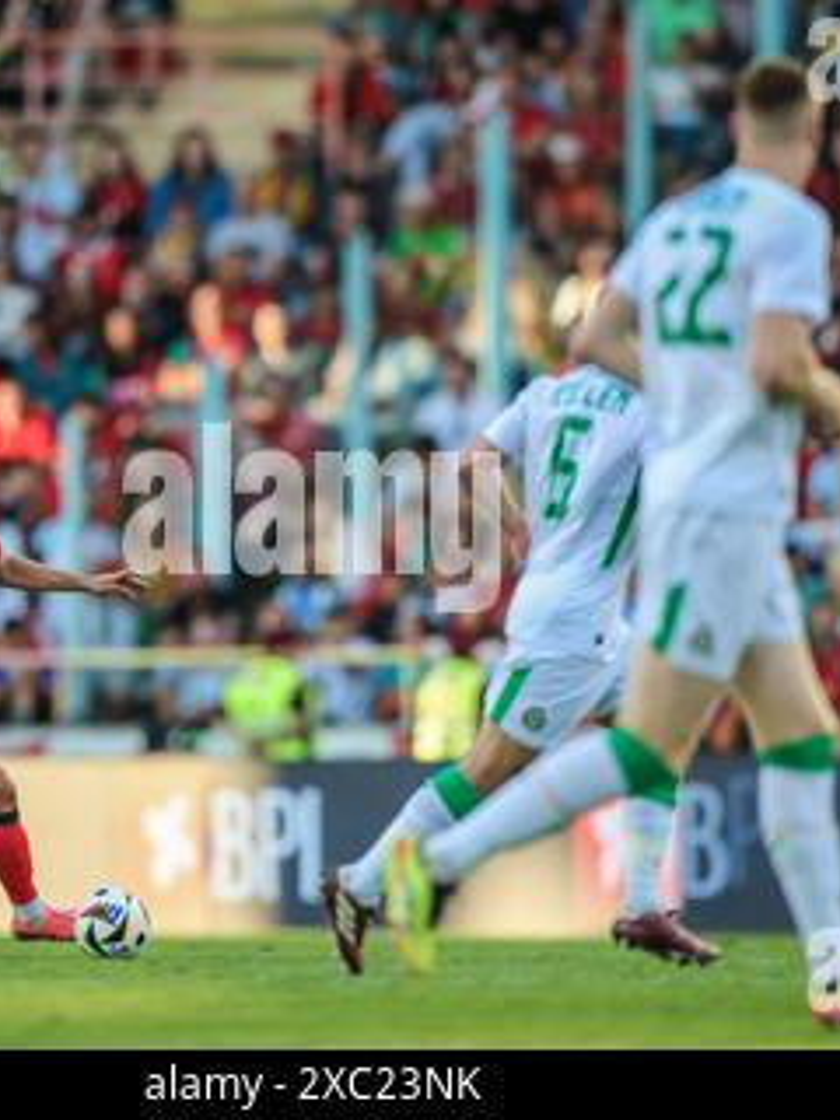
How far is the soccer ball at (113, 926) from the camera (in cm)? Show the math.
Opposite edges: (75, 921), (150, 921)
True size ≈ 26.9 cm
Size in pixels = 150 - 75 = 75 px
Focal length ≈ 4550 px
Distance from the camera = focal length × true size / size in pixels = 4550 × 26.9 / 75 = 1631.9 cm
